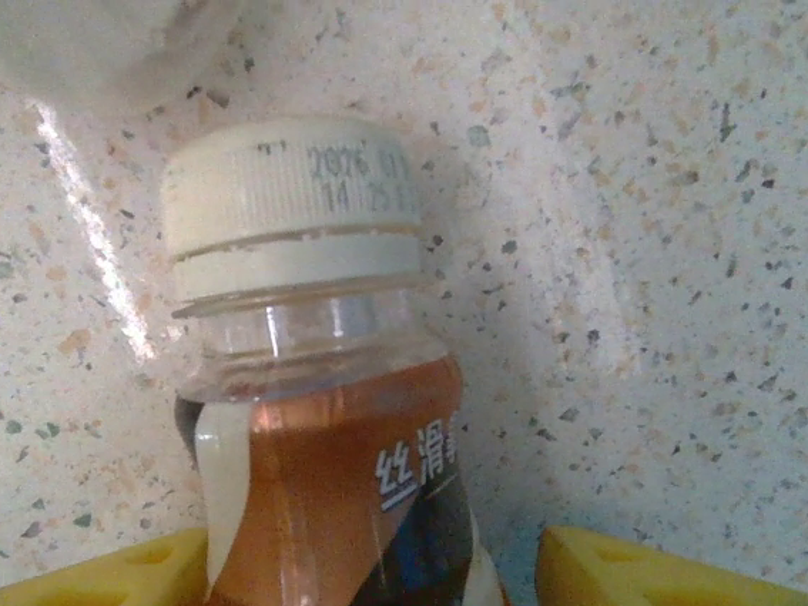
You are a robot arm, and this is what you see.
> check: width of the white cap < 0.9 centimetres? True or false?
false
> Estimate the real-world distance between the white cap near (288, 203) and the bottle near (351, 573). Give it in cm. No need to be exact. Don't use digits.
four centimetres
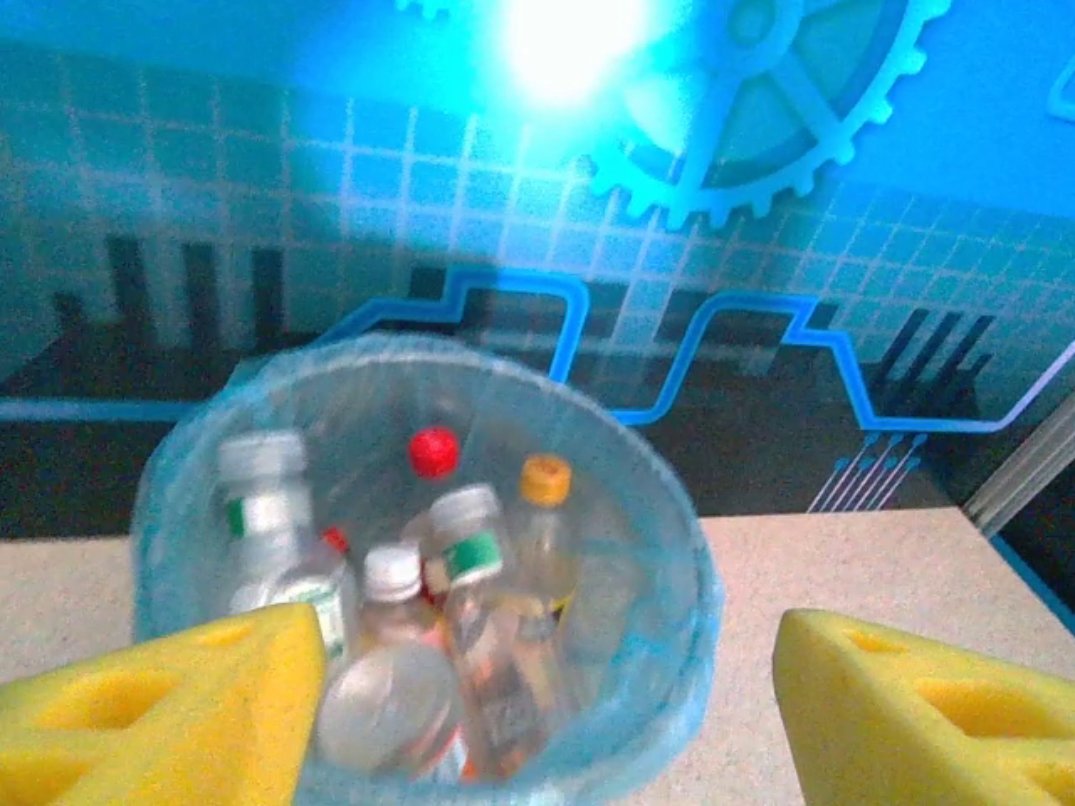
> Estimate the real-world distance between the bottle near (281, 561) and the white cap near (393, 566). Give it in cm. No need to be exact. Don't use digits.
seven centimetres
